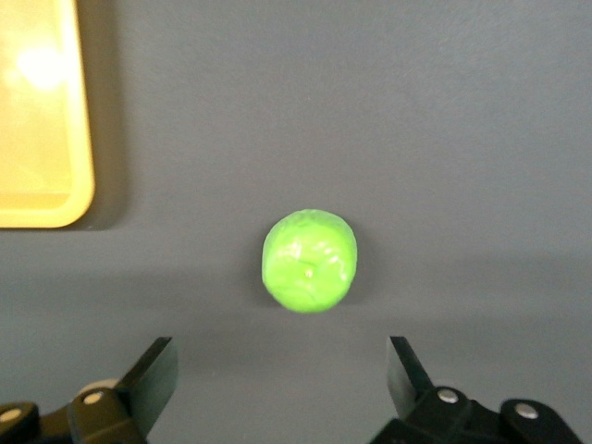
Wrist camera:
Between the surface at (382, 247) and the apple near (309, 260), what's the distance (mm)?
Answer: 92 millimetres
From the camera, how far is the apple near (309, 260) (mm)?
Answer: 242 millimetres
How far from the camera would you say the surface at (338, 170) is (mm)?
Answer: 297 millimetres
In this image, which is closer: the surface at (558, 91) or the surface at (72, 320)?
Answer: the surface at (558, 91)
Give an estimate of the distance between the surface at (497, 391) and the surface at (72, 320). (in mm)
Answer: 397 millimetres
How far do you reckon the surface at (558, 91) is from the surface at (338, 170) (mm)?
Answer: 185 millimetres
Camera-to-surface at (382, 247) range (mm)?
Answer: 307 millimetres
